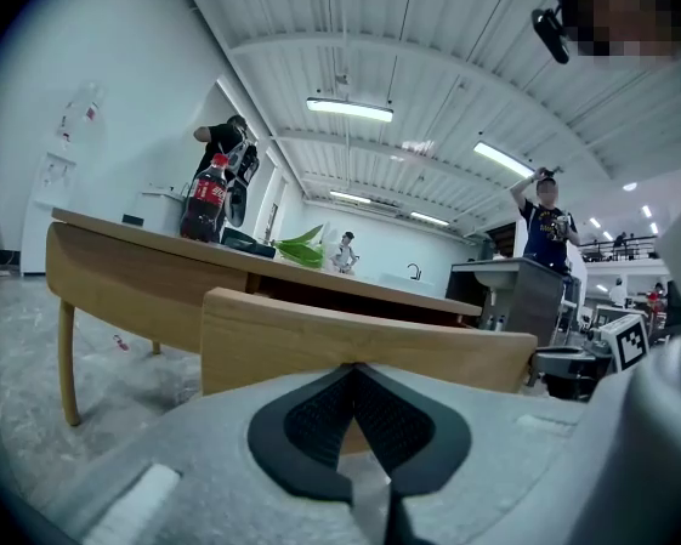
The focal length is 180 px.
distance from camera to pixel column 271, row 180?
a. 8.5 feet b. 13.0 feet
b.
Can you measure pixel column 271, row 180 to pixel column 257, row 217?
a. 9.6 feet b. 3.2 feet c. 5.5 feet
b.
Depth to pixel column 353, row 344, please.
a. 0.1 feet b. 0.2 feet c. 0.4 feet
c.
Judging from the image, how far is pixel column 413, row 362 from pixel column 493, row 262?
a. 7.7 feet b. 4.1 feet
b.
Give an estimate of the distance between pixel column 493, row 154 and pixel column 384, row 230.
a. 11.2 feet b. 17.4 feet c. 26.9 feet d. 7.3 feet
a.
Estimate depth: pixel column 493, row 154.
a. 6.0 feet b. 10.5 feet c. 3.4 feet
a.
